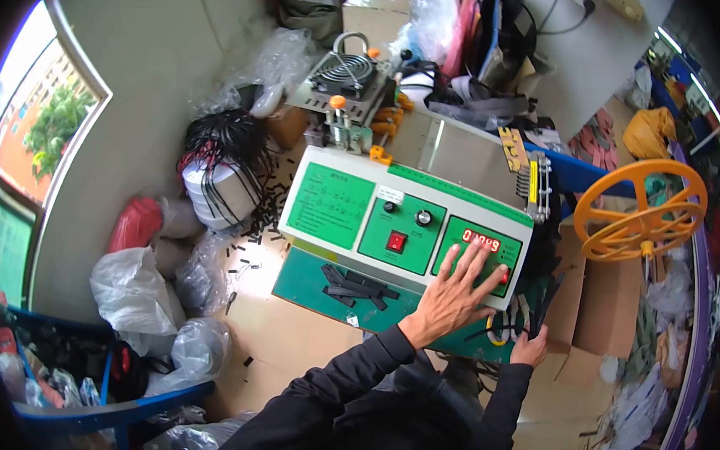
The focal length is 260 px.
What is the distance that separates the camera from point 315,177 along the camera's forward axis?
1.329 ft

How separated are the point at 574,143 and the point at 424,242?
100.3 centimetres

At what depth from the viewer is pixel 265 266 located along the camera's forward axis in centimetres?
119.8

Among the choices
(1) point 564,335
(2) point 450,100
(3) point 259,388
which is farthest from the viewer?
(3) point 259,388

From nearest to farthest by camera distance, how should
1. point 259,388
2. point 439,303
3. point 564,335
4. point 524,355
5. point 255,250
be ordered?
point 439,303 → point 524,355 → point 564,335 → point 259,388 → point 255,250

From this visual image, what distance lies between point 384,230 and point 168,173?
1.184m

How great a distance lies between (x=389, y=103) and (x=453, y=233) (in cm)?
25.5

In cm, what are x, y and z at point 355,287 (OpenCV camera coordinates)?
(-1.0, 12.1, 49.5)

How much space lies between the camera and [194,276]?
3.516 feet

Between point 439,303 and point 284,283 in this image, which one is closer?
point 439,303

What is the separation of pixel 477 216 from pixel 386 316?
25.7 cm

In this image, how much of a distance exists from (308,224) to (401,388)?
1.310 ft

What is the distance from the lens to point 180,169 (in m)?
0.959

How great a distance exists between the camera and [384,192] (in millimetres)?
391

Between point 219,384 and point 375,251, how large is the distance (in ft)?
3.900

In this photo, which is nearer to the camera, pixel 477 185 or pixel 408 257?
pixel 408 257

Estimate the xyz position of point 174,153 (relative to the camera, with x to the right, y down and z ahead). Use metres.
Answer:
(-0.934, -0.357, 1.015)

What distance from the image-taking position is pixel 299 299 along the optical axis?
489 mm

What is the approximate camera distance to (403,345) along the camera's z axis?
0.347m

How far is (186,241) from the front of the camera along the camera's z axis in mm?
1125

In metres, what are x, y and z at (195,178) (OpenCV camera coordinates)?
(-0.719, -0.201, 0.948)

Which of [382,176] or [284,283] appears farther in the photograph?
[284,283]

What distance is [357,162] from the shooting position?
1.319 ft
